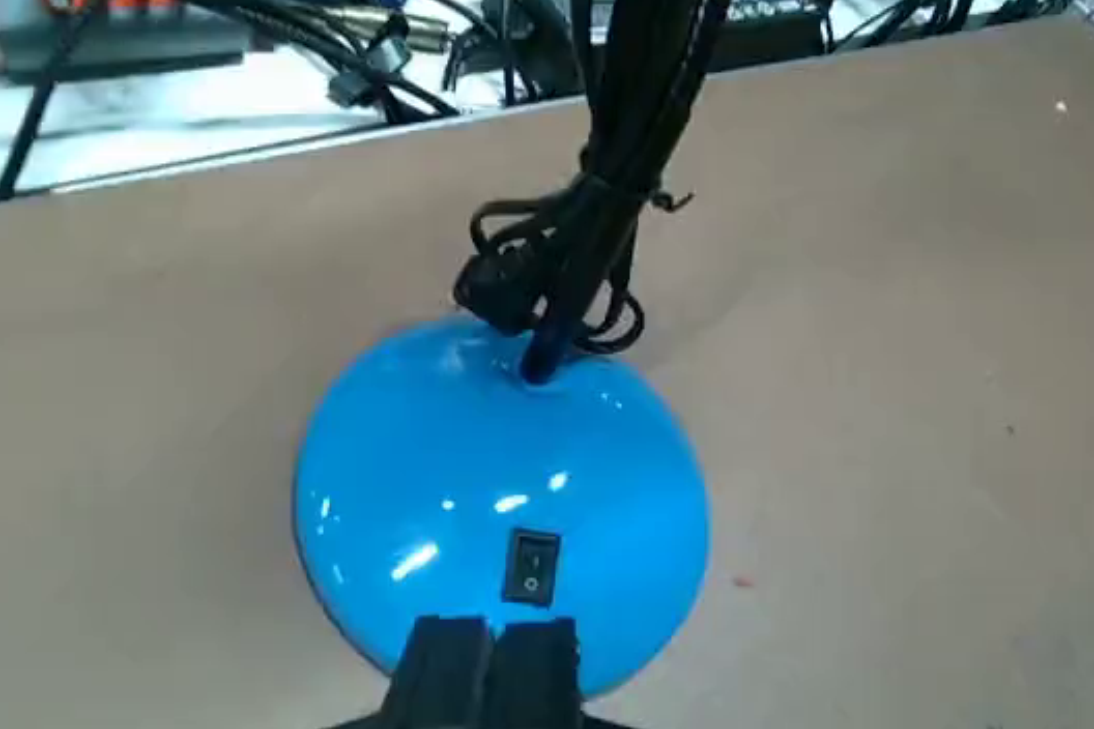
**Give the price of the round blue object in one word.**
Unknown

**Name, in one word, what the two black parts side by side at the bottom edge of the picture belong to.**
Gripper

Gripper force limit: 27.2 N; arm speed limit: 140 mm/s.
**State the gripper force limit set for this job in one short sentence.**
The gripper force limit is 27.2 N.

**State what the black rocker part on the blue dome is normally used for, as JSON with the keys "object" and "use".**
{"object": "rocker switch", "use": "turning a device on or off"}

